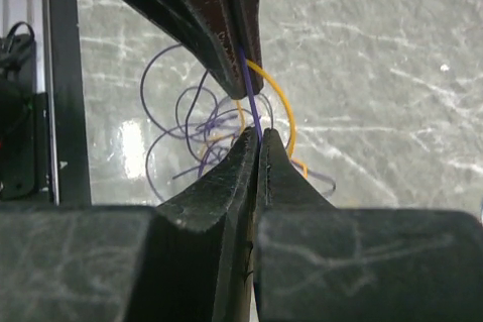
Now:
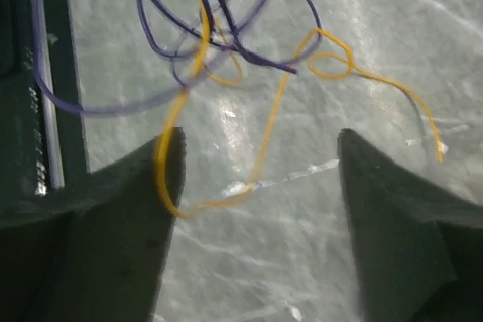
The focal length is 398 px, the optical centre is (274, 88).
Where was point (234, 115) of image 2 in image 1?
hidden
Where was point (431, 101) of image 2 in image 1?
hidden
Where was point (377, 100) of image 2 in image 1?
hidden
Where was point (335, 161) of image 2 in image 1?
hidden
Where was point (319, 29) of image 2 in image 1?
hidden
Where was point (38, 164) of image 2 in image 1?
hidden
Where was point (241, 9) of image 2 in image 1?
hidden
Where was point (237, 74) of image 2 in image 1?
hidden
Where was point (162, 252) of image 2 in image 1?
on the gripper
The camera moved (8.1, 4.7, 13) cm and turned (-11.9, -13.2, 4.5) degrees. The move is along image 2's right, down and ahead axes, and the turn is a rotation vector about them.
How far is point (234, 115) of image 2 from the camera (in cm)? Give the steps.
Match in image 1: hidden, so can't triangulate
Estimated depth ≈ 29.2 cm
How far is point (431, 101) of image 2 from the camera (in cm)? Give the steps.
Match in image 1: hidden, so can't triangulate
Estimated depth ≈ 26.5 cm
